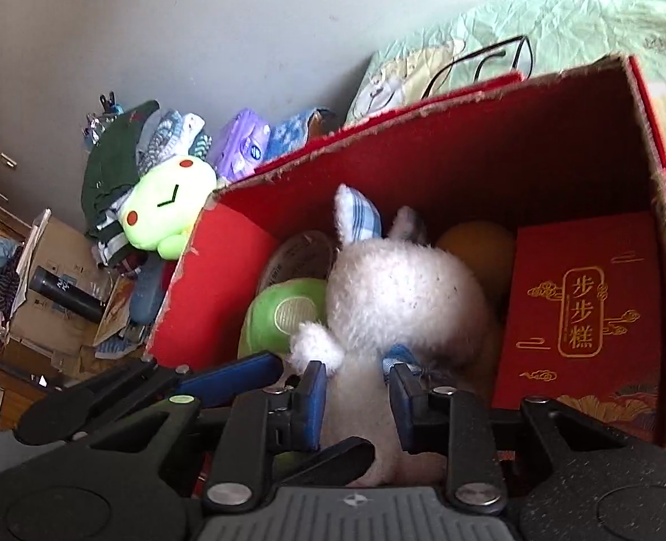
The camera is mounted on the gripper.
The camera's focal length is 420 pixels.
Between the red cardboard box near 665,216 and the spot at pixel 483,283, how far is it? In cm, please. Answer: About 14 cm.
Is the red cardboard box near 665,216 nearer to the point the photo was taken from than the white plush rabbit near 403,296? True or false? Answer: True.
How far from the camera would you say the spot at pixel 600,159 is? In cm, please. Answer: About 17 cm.
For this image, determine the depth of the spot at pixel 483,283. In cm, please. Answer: About 23 cm.
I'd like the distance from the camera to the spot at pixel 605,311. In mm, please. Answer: About 168 mm.
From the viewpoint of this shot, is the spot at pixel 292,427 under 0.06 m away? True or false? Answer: False.
